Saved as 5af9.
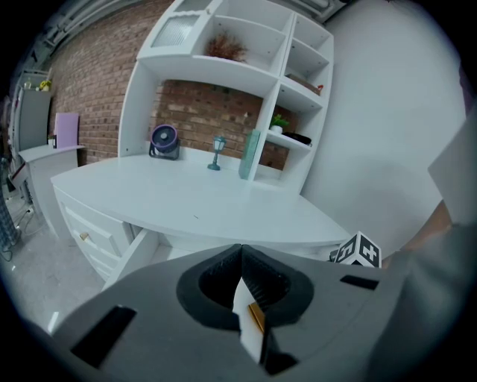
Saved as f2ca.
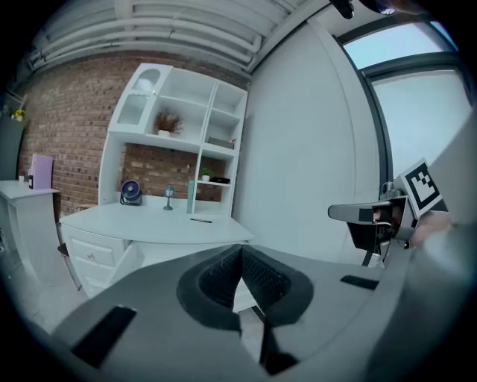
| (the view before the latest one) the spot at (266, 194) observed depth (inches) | 17.1 |
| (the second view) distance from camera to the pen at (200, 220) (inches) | 26.5 |
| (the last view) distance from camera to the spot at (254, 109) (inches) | 43.5 |
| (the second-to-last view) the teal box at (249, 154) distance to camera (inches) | 20.5 |
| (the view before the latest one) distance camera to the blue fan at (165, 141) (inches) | 20.5 |
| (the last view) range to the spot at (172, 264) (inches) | 2.5 |
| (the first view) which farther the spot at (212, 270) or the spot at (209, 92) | spot at (209, 92) |
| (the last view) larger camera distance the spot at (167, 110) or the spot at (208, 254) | spot at (167, 110) |
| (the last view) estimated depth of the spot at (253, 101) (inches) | 45.2 |
